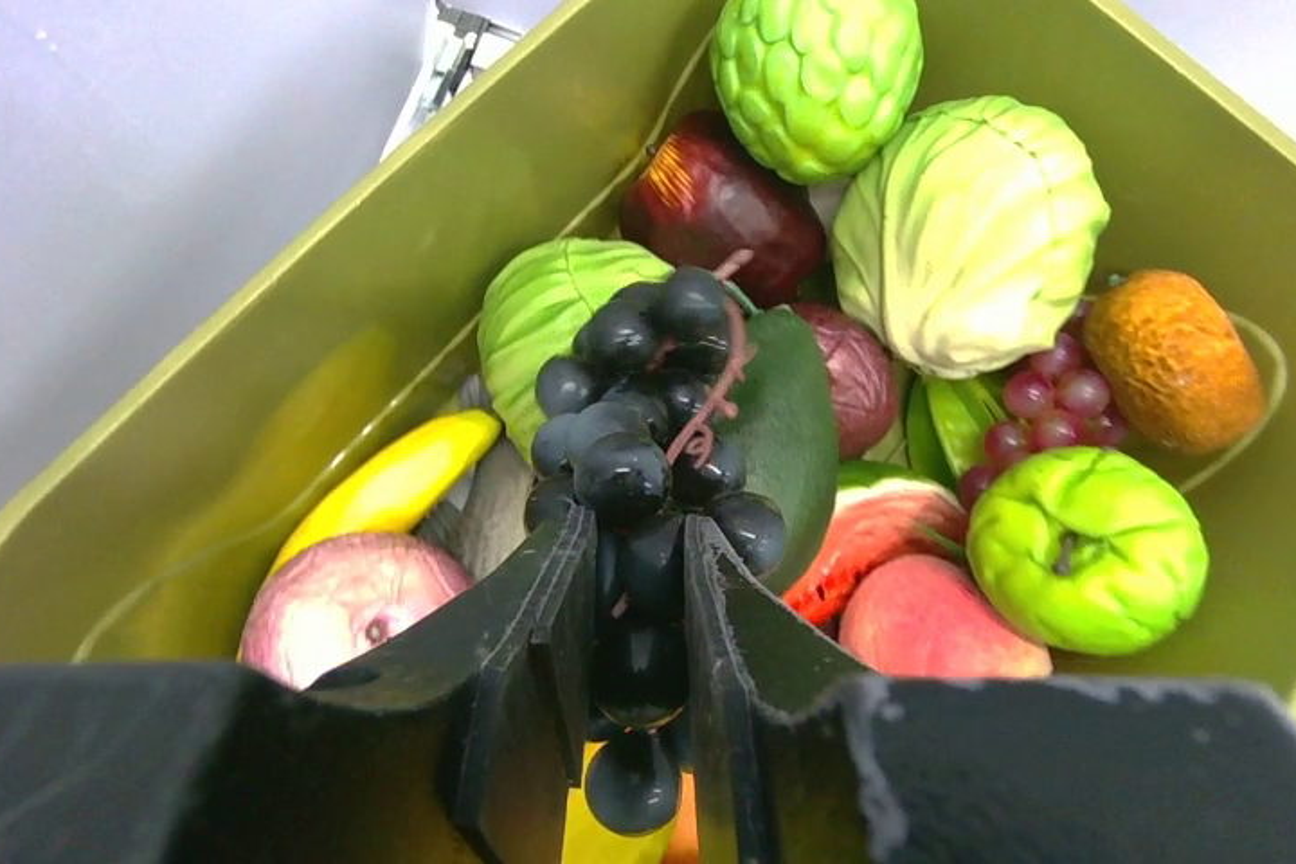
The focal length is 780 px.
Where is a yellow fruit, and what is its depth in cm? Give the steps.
Position in the image: (1170, 355)
Edge pixels: (1127, 278), (1220, 447)
Size in the image = √((1220 − 1127)² + (447 − 278)²) = 193 px
Actual size ≈ 6.5 cm
Distance = focal length × actual size / size in the image = 780 × 6.5 / 193 = 26.3 cm
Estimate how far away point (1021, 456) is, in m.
0.292
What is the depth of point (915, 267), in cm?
26.3
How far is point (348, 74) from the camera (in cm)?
33.9
